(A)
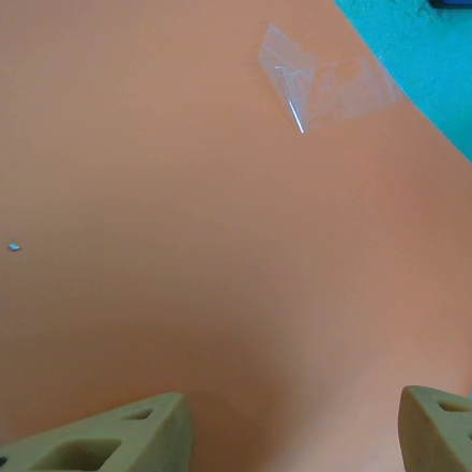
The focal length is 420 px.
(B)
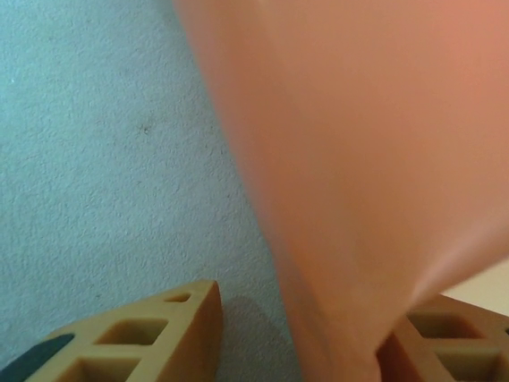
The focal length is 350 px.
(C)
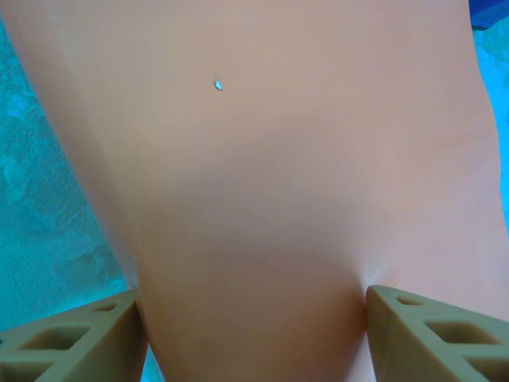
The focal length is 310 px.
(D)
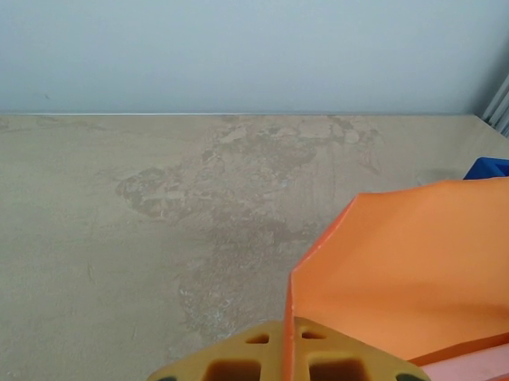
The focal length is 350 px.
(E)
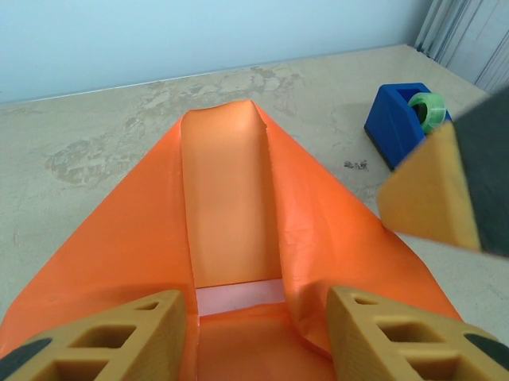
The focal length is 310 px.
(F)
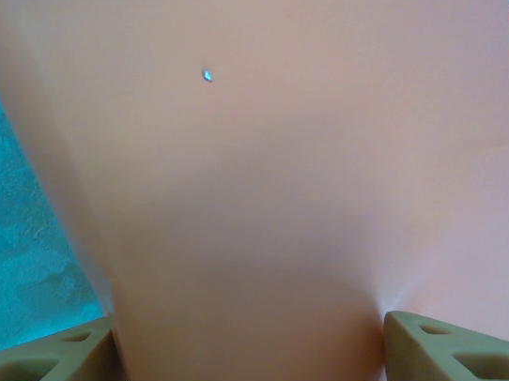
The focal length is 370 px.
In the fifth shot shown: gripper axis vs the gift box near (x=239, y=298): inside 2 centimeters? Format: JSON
{"result": true}
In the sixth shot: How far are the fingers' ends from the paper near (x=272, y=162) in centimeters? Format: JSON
{"result_cm": 4.4}
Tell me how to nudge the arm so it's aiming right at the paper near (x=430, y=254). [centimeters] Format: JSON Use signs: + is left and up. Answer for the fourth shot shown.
{"left_cm": -4.5, "up_cm": 1.1}
